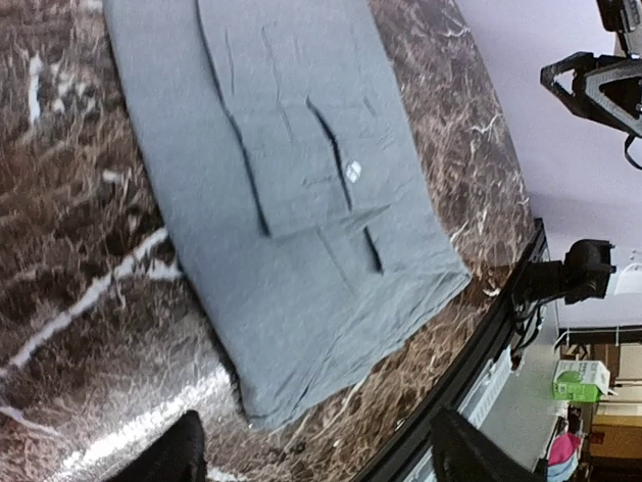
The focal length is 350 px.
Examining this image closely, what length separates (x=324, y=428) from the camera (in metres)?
0.22

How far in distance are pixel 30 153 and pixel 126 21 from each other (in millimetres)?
94

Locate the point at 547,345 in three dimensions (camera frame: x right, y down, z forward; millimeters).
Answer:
(469, 214, 598)

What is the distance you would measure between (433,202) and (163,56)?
273 mm

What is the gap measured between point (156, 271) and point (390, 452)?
24.1cm

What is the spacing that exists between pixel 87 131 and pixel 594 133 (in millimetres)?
757

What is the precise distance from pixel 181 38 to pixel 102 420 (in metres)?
0.21

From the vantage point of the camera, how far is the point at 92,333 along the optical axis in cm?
13.6

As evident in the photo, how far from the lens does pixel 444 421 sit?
8.2cm

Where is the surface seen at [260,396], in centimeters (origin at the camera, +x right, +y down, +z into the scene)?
(-3.2, 8.4, 17.5)

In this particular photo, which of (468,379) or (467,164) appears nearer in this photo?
(468,379)

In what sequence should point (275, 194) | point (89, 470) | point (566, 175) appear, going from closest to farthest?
point (89, 470)
point (275, 194)
point (566, 175)

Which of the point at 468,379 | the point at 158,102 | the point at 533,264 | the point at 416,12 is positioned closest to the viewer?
the point at 158,102

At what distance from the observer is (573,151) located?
1.828ft

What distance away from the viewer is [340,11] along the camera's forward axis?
0.28 metres

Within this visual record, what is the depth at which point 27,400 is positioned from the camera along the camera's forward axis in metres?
0.11

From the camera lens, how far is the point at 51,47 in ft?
0.42

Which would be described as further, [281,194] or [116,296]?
[281,194]

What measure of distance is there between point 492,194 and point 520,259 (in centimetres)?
13.5

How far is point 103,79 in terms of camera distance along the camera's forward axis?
0.489ft

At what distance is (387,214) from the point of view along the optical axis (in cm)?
27.5

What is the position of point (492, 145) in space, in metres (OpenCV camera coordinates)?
(0.269, -0.149, 0.492)

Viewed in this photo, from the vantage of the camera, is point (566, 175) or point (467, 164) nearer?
point (467, 164)
